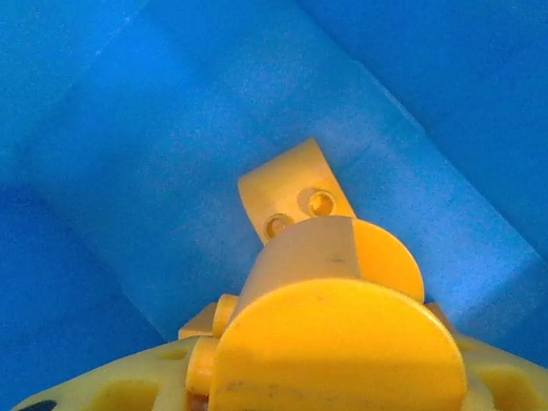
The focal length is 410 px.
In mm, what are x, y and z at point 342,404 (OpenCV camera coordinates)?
(10, 30, 61)

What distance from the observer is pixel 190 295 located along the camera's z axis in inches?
6.45

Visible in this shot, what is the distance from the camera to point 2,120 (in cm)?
15.3

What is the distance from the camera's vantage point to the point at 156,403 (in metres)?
0.064

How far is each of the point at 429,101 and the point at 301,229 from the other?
66mm

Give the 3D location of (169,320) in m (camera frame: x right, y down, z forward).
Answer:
(-0.041, 0.045, 0.165)

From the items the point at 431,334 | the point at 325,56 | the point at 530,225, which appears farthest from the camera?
the point at 325,56

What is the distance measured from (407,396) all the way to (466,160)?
0.311 feet

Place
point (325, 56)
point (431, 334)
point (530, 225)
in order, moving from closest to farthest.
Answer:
1. point (431, 334)
2. point (530, 225)
3. point (325, 56)

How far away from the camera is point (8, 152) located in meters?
0.165

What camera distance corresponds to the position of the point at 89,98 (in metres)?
0.165

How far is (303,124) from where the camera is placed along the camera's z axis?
0.153 m

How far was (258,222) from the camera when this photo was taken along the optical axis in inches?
5.36

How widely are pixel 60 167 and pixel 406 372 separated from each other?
6.17 inches

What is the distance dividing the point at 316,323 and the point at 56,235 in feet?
0.444

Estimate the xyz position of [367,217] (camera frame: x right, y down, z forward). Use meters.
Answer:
(0.035, 0.004, 0.150)

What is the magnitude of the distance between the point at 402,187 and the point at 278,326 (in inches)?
3.97

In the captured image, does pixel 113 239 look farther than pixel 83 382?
Yes

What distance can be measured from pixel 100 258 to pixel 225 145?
0.223ft

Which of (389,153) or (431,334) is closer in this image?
(431,334)

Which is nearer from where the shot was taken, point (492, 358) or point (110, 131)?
point (492, 358)

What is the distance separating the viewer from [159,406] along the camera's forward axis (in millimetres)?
63

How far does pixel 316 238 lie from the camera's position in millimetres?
82
